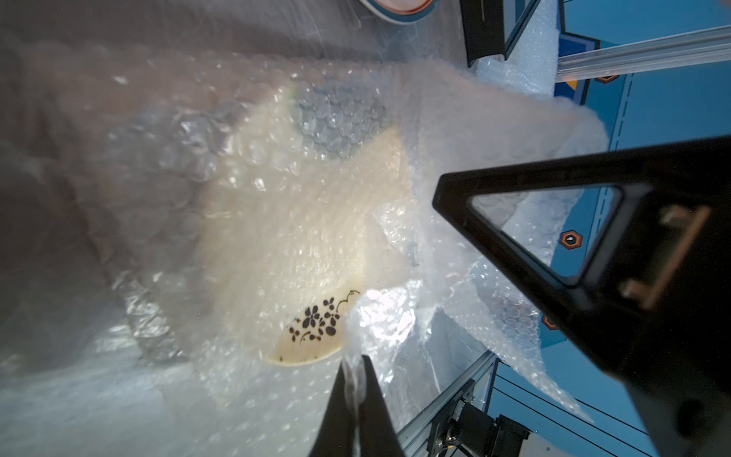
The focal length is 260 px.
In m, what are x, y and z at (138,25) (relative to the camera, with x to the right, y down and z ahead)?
(-0.074, -0.063, 0.087)

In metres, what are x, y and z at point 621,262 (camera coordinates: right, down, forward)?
(0.081, 0.011, 0.079)

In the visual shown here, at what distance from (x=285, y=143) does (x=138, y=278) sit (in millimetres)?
84

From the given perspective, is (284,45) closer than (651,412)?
No

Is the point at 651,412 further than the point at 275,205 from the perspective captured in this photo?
No

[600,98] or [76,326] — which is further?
[600,98]

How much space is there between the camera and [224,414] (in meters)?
0.136

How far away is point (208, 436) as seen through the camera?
0.434 feet

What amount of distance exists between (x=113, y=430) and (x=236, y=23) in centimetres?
16.4

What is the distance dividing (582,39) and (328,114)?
2.571 feet

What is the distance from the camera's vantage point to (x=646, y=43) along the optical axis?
564 millimetres

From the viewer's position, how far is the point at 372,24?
16.6 centimetres

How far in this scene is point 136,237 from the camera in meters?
0.097

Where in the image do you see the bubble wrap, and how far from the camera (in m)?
(253,395), 0.148 m

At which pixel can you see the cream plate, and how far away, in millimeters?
[313, 328], 174 millimeters

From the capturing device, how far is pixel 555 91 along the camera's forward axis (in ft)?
2.251

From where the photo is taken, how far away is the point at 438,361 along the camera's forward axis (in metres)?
0.379

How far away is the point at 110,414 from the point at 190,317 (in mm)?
41

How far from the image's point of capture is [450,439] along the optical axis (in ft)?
1.444
